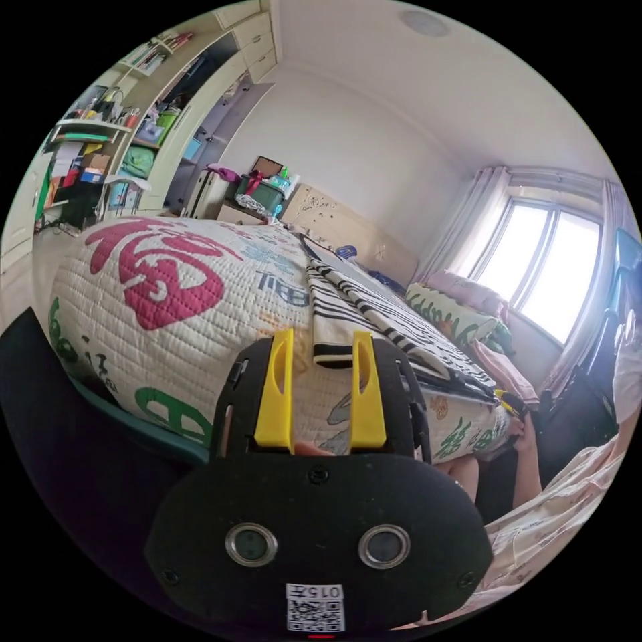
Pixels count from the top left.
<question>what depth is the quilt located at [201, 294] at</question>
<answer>0.16 m</answer>
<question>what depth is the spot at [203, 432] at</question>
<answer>0.15 m</answer>
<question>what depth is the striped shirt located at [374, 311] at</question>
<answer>0.32 m</answer>
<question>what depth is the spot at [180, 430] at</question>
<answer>0.15 m</answer>
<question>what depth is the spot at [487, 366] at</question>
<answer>0.70 m</answer>
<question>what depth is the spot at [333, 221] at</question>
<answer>2.25 m</answer>
